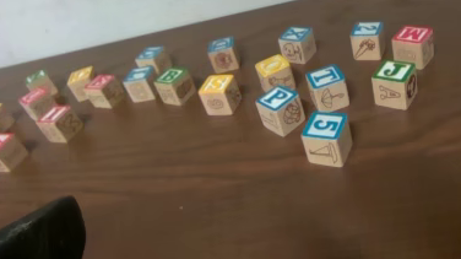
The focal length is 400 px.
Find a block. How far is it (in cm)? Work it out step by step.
Pixel: (327, 131)
Endpoints: (326, 113), (326, 165)
Size in pixels = 165 - 113 = 52 px
Real size: about 4.0 cm
Distance = focal length * real size / size in pixels = 400 * 4.0 / 52 = 30.8 cm
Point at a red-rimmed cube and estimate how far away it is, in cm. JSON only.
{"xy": [4, 154], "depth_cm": 41.5}
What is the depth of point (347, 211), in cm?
27.7
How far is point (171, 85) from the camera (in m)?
0.430
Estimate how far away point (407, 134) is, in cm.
32.3
